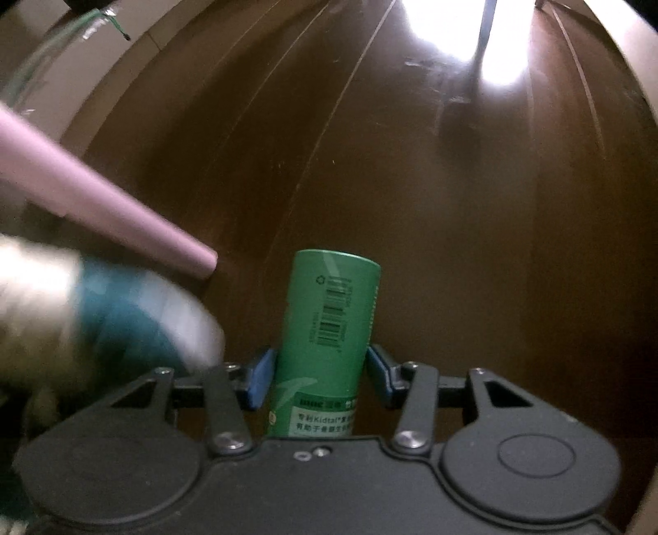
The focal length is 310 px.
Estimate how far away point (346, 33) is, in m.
0.437
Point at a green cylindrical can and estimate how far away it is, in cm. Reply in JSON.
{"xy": [329, 329], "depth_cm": 12.4}
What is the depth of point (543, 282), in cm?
29.1
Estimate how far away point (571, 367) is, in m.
0.260
